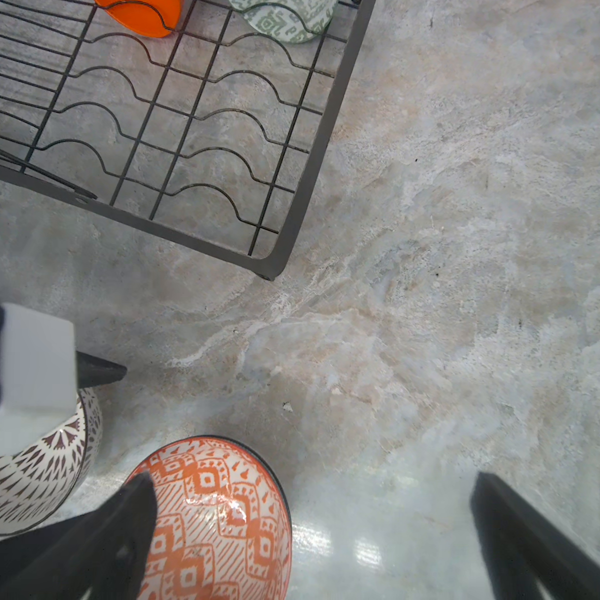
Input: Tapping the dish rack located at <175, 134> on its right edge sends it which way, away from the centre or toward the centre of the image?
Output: away from the centre
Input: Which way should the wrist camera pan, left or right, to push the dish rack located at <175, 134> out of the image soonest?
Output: right
